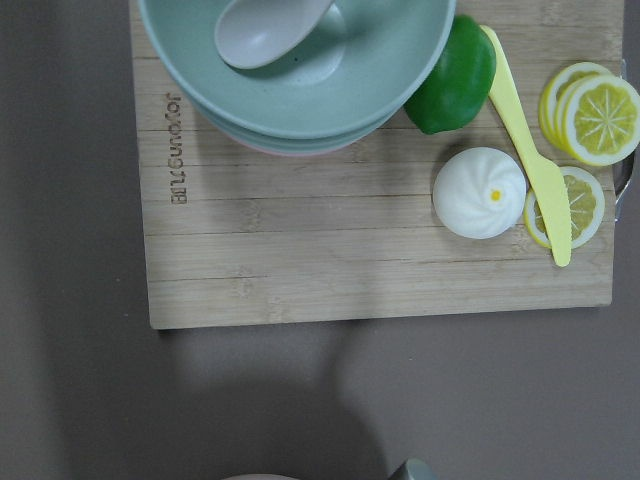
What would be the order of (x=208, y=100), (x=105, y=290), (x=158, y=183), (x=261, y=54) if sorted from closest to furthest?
(x=208, y=100) < (x=261, y=54) < (x=158, y=183) < (x=105, y=290)

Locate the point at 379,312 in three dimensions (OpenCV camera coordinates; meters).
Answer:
(0.041, 0.052, 0.326)

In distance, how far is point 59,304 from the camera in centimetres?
32.0

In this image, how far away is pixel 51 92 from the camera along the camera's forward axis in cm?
30.4

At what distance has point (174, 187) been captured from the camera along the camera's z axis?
0.992ft

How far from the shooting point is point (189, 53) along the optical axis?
0.706 ft

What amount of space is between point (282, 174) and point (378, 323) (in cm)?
13.0

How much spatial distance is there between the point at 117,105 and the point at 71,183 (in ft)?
0.201

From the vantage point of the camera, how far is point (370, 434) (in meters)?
0.352

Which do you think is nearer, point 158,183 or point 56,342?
point 158,183

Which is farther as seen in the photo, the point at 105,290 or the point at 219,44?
the point at 105,290

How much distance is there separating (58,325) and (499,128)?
0.335m

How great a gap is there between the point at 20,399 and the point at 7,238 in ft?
0.376

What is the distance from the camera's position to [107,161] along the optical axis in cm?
31.2

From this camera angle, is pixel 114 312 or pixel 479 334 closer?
pixel 114 312

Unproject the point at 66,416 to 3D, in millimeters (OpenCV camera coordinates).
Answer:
(-182, 127, 330)

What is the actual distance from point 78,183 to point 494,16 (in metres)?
0.303

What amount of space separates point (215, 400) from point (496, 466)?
0.226 m

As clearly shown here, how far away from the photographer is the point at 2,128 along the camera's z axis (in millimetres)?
304

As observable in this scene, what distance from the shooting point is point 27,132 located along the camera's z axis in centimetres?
30.5

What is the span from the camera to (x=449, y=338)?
1.145 feet

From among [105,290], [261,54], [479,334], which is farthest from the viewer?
[479,334]

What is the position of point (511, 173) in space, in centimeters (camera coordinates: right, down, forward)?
(12.0, -4.1, 29.2)
